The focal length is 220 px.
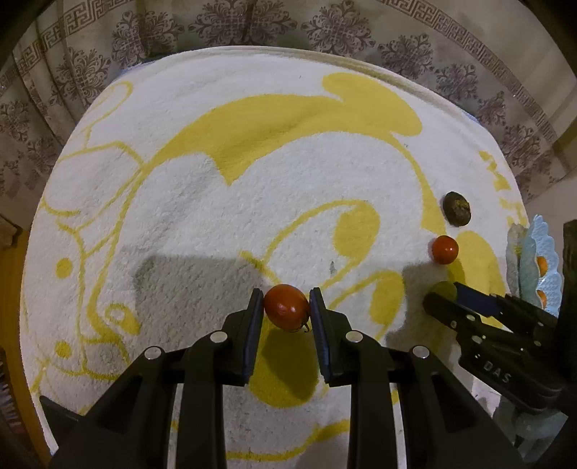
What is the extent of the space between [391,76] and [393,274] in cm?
32.5

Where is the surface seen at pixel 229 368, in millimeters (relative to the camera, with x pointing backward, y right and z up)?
(-64, -19, -45)

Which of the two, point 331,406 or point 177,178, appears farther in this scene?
point 177,178

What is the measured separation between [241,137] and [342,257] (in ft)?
0.442

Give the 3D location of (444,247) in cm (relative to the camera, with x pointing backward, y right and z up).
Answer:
(-16.6, 14.6, -0.9)

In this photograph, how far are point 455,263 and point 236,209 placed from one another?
0.738 feet

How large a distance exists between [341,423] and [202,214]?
196 mm

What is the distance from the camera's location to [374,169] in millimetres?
201

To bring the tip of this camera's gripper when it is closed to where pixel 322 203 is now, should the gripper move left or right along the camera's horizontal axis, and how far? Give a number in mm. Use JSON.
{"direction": "right", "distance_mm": 30}

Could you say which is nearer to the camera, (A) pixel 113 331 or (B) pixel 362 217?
(A) pixel 113 331

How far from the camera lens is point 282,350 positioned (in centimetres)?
13.8

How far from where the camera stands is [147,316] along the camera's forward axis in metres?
0.127

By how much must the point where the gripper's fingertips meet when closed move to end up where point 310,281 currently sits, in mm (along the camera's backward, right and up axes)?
(-27, 18, 4)

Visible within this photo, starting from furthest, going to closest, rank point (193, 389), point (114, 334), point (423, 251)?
1. point (423, 251)
2. point (114, 334)
3. point (193, 389)

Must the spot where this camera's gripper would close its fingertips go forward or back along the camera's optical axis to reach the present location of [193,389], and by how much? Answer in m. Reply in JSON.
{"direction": "back", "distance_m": 0.081}

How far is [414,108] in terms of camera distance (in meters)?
0.265

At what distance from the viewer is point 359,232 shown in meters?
0.177

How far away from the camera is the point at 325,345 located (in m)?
0.076

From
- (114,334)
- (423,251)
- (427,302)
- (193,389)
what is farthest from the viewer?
(423,251)

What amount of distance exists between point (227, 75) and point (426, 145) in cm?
27.1

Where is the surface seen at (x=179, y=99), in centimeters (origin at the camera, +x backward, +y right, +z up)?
(-18.8, -11.7, 15.2)

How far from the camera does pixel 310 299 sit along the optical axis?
111 mm

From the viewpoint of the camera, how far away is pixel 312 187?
0.182 meters

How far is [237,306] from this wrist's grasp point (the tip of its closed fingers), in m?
0.037

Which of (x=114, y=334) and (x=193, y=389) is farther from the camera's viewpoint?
(x=114, y=334)

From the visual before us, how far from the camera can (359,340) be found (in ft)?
0.242

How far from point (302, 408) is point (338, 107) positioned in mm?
296
